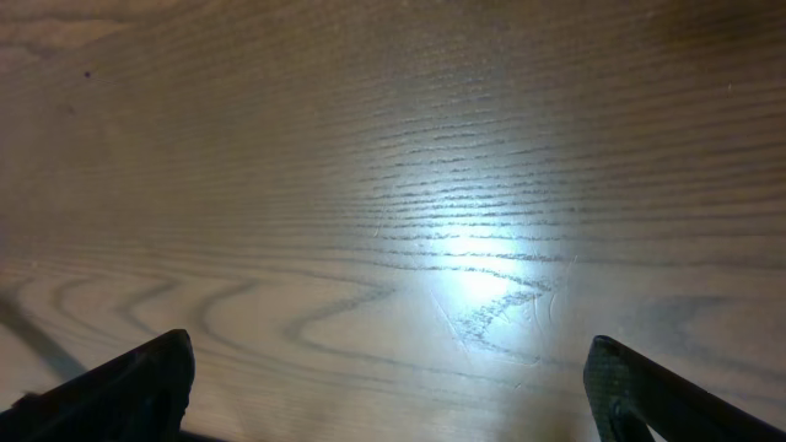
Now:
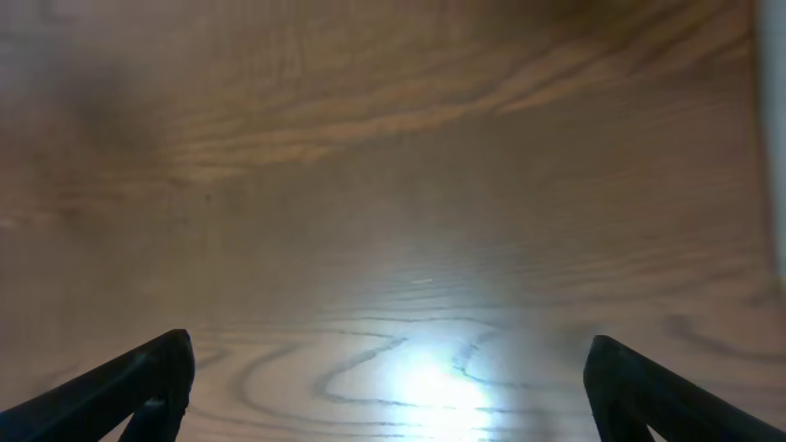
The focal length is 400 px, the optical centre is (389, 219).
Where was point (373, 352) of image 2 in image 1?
[353, 302]
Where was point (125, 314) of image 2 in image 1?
[53, 231]
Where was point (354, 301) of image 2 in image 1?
[320, 235]
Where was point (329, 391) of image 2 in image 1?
[305, 337]
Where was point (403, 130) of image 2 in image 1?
out of view
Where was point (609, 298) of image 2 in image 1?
[752, 266]
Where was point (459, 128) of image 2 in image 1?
out of view
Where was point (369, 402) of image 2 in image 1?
[354, 355]
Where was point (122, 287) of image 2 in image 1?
[35, 199]
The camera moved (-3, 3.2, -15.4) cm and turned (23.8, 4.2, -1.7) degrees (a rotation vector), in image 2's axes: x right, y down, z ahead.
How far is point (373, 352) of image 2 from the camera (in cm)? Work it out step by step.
Match in image 1: (353, 302)
Lens distortion: small
With the camera's turn undone = (353, 302) rotated by (-23.8, -4.2, 1.7) degrees = (306, 505)
Parallax in y = 505 - 352 = 153 px
Pixels from centre = 505 - 219 = 286 px
Depth = (focal length · move down - pixels from centre · move ahead) / parallax = (400 · 3.2 - 286 · (-15.4)) / 153 = (1280 - (-4404.4)) / 153 = 5684.4 / 153 = 37.2 cm
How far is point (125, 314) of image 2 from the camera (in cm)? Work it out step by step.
Match in image 1: (53, 231)
Lens distortion: small
With the camera's turn undone = (53, 231) rotated by (-23.8, -4.2, 1.7) degrees = (-44, 405)
Parallax in x = -44 - 125 = -169 px
Pixels from centre = -44 - 389 = -433 px
Depth = (focal length · move right - pixels from centre · move ahead) / parallax = (400 · (-3) - (-433) · (-15.4)) / (-169) = (-1200 - 6668.2) / (-169) = -7868.2 / (-169) = 46.6 cm
